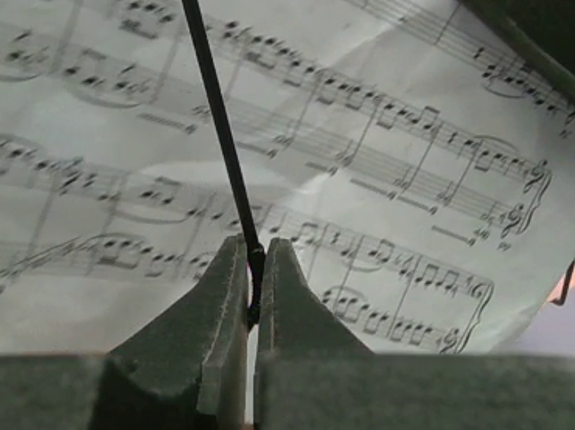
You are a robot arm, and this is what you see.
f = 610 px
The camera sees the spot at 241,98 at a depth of 16 cm.
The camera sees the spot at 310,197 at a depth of 18 cm.
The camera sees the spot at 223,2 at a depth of 14 cm.
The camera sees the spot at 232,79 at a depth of 15 cm.
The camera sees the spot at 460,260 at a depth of 20 cm.
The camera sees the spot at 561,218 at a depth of 20 cm.
